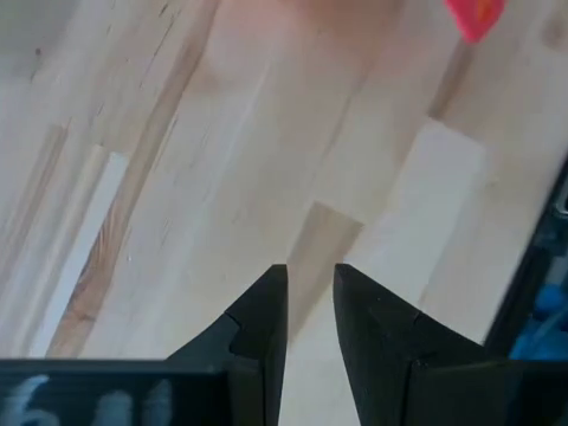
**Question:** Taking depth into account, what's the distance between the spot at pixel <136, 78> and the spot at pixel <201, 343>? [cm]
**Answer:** 16.2

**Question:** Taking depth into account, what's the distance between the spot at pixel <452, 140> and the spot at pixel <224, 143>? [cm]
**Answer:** 12.8

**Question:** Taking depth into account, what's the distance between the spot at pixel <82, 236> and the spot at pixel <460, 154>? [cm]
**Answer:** 20.9

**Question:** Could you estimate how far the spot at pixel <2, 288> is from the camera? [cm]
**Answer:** 18.3

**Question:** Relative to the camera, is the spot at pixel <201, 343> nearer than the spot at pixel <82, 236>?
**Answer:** Yes.

